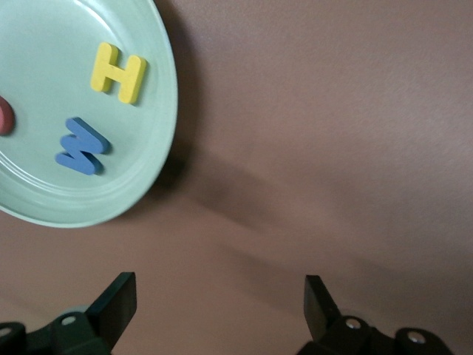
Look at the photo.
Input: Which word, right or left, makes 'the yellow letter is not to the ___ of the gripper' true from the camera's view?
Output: Right
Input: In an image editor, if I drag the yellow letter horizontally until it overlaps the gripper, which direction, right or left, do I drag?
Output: Right
